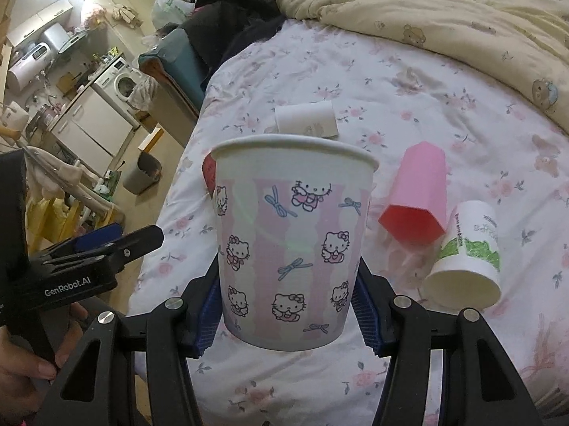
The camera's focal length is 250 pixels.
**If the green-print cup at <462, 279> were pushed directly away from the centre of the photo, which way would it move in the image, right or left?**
right

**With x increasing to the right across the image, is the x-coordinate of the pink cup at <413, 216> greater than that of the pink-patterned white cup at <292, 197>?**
yes

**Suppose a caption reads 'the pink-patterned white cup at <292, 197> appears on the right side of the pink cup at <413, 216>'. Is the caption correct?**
no

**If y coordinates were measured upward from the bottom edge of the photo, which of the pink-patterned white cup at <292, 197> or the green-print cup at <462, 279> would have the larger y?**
the pink-patterned white cup

